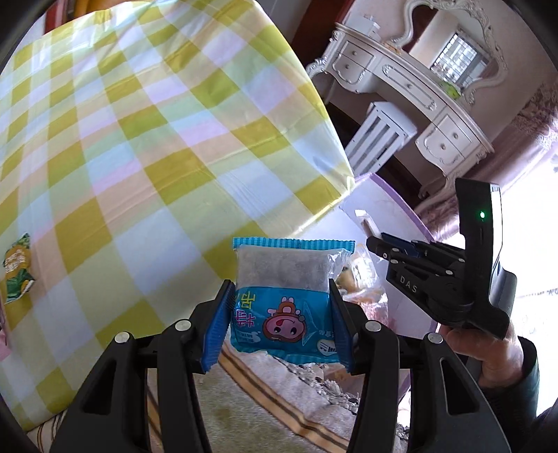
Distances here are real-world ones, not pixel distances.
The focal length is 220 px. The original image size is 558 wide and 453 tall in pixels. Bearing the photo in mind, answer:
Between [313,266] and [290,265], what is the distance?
0.013 meters

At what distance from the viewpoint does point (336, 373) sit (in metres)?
0.259

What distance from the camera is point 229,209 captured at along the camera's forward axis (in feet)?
0.616

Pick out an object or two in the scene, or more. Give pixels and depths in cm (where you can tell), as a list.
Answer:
- striped rug (279, 411): 9.7 cm
- checked tablecloth (146, 146): 18.8 cm
- blue snack packet (284, 296): 10.6 cm
- green packet (15, 269)

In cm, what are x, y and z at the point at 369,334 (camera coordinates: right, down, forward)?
(3.4, 3.9, 7.0)

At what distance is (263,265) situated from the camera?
11.9 cm

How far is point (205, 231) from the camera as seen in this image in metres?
0.171

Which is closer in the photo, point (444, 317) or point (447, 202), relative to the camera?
point (444, 317)

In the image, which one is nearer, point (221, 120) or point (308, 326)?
point (308, 326)

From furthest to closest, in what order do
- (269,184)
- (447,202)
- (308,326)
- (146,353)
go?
1. (447,202)
2. (269,184)
3. (308,326)
4. (146,353)

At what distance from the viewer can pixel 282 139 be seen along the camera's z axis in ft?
0.837

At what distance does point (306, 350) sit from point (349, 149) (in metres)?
1.228

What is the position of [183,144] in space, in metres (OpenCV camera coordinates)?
(-0.105, -0.096, 0.204)

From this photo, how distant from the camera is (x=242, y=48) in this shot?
0.221 m

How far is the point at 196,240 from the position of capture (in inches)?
6.49

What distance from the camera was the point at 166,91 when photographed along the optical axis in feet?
0.756

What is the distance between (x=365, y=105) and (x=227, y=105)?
162.2 centimetres

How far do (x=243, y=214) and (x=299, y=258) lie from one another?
8.7cm
